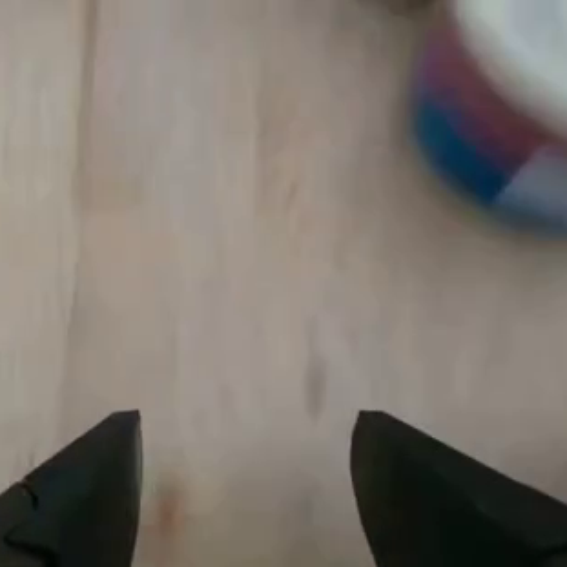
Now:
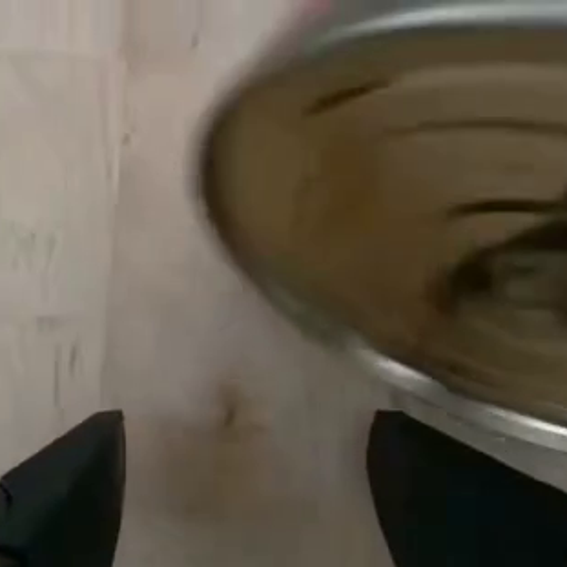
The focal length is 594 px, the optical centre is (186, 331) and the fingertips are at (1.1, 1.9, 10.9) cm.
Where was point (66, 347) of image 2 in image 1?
[25, 452]
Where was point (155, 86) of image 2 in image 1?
[102, 222]
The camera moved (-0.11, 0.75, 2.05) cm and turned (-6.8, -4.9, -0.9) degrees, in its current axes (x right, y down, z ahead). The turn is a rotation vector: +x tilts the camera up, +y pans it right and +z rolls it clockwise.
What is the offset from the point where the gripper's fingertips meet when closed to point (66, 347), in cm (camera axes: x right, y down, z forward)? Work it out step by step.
Match in image 1: (25, 452)
Lens distortion: small
Without the rotation = (25, 452) rotated by (6.8, 4.9, 0.9) degrees = (79, 376)
Shift in y = 376 − 347 = 29 px
Pixels from centre = 376 − 331 = 45 px
Depth = (focal length × move down − pixels from centre × move ahead) ÷ shift = (594 × 0.75 − 45 × 2.05) ÷ 29 = (445.5 − 92.25) ÷ 29 = 353.25 ÷ 29 = 12.2 cm
Right of the camera = (x − centre x) × depth ÷ focal length = (66 − 186) × 12.2 ÷ 594 = -2.5 cm
Down from the camera = (y − centre y) × depth ÷ focal length = (347 − 331) × 12.2 ÷ 594 = 0.3 cm
Offset = (right, down, depth) − fingertips = (-2.5, 0.3, 12.2) − (1.1, 1.9, 10.9) = (-3.6, -1.6, 1.3) cm
Is that point where the fingertips would close? no
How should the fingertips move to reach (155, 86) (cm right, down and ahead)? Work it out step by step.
Match in image 1: (102, 222)
Lens distortion: small
Without the rotation = (102, 222) rotated by (6.8, 4.9, 0.9) degrees = (154, 147)
Shift in y = 147 − 86 = 61 px
Pixels from centre = 147 − 331 = -184 px
Depth = (focal length × move down − pixels from centre × move ahead) ÷ shift = (594 × 0.75 − (-184) × 2.05) ÷ 61 = (445.5 − (-377.2)) ÷ 61 = 822.7 ÷ 61 = 13.5 cm
Right of the camera = (x − centre x) × depth ÷ focal length = (155 − 186) × 13.5 ÷ 594 = -0.7 cm
Down from the camera = (y − centre y) × depth ÷ focal length = (86 − 331) × 13.5 ÷ 594 = -5.6 cm
Offset = (right, down, depth) − fingertips = (-0.7, -5.6, 13.5) − (1.1, 1.9, 10.9) = (-1.8, -7.5, 2.6) cm
Is that point where the fingertips would close? no
